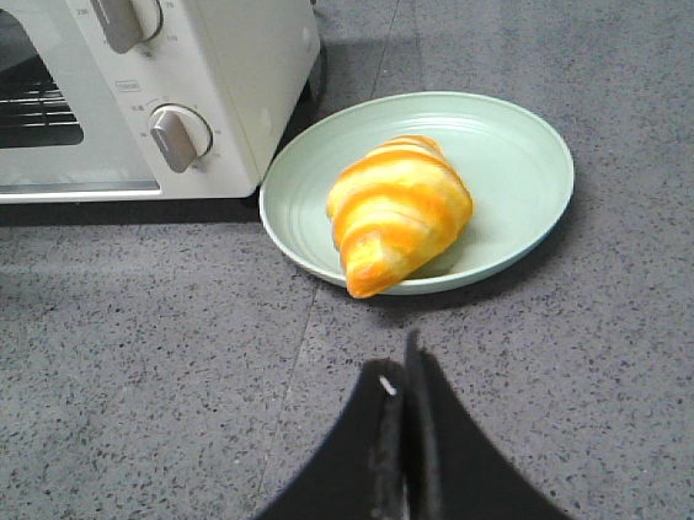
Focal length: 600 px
Is the bread's width under 18 cm?
Yes.
which is nearer, the pale green plate or the bread
Answer in a sentence.
The pale green plate and the bread differ in depth, and the closer of them is the bread.
